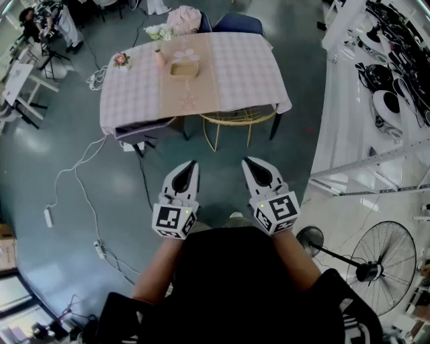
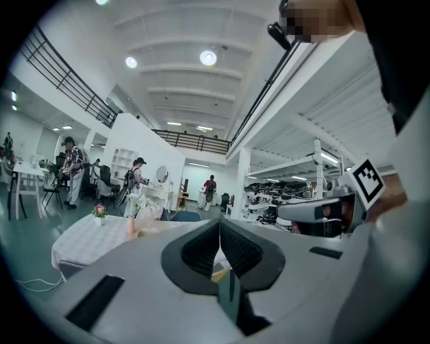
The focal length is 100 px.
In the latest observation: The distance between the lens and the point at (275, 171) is 161 centimetres.
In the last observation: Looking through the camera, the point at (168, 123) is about 694 centimetres away.
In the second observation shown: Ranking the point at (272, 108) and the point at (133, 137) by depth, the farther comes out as the point at (133, 137).
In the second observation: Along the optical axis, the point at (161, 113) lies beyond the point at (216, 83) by 224 centimetres.
